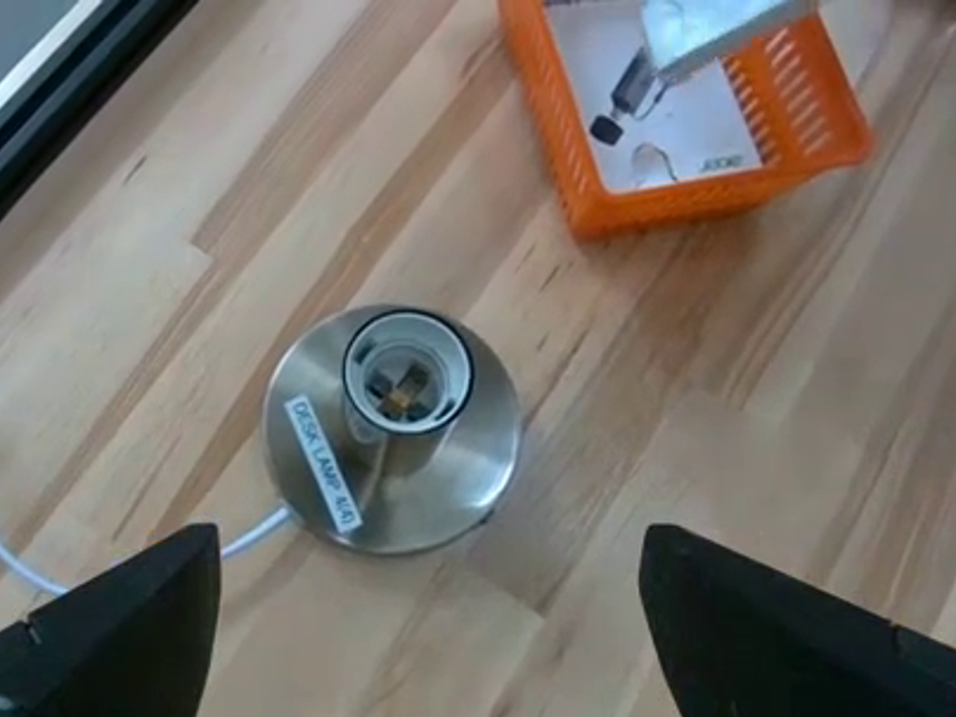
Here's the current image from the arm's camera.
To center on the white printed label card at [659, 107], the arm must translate right.
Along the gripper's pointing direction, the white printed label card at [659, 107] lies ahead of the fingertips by 26.3 centimeters.
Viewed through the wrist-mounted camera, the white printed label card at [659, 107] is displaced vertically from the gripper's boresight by 7.5 centimeters up.
